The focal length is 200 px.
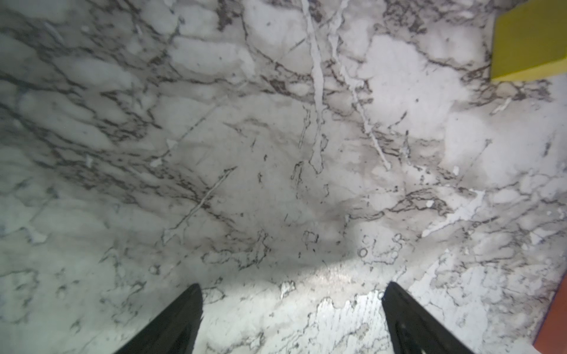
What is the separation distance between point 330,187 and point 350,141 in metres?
0.024

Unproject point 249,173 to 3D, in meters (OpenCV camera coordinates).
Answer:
(-0.020, -0.004, 0.093)

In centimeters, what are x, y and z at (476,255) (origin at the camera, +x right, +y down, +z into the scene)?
(12.1, 4.5, 13.0)

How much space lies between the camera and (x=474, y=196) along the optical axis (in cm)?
12.2

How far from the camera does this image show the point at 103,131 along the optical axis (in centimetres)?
8.0

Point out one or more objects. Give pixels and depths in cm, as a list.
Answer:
- white marble tabletop (275, 122): 9.2 cm

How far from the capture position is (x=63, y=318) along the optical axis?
8.8 cm

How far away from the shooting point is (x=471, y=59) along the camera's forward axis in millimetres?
107

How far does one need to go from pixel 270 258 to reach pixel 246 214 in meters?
0.025

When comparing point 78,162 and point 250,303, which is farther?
point 250,303

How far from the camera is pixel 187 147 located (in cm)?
8.7

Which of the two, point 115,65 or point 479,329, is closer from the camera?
point 115,65

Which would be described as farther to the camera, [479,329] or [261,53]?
[479,329]

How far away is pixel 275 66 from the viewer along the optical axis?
88 mm

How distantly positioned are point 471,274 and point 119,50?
22.1 centimetres

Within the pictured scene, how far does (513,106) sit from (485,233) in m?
0.074

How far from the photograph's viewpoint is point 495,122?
0.382ft

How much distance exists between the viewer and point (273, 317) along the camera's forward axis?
0.108 metres
